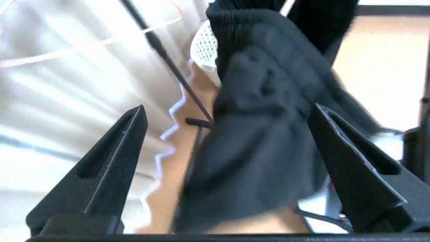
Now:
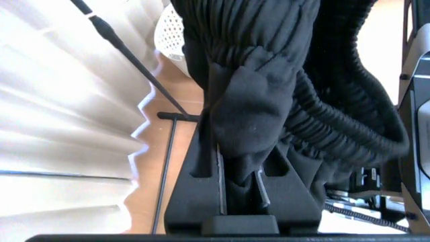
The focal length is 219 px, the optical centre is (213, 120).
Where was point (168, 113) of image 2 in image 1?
[196, 119]
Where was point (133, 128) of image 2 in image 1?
[162, 130]
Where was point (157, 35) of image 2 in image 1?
[193, 47]
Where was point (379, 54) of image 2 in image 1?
[415, 79]
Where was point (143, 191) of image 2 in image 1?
[164, 190]
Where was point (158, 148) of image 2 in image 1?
[183, 151]
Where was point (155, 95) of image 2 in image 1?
[185, 101]
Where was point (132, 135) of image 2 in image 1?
[161, 137]
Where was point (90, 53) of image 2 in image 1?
[134, 60]
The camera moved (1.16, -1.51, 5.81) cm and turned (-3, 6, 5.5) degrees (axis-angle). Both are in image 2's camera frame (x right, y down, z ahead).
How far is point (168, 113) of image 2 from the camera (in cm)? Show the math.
In image 1: (196, 119)
Lens distortion: small
Without the rotation = (196, 119) rotated by (3, -6, -5.5) degrees = (172, 110)
Shift in x = 172 - 168 = 4 px, too small to triangulate
Depth: about 133.1 cm
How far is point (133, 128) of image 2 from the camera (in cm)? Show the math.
In image 1: (162, 130)
Lens distortion: small
Without the rotation = (162, 130) rotated by (3, -6, -5.5) degrees = (138, 125)
Shift in x = 138 - 133 = 5 px, too small to triangulate
Depth: about 122.6 cm
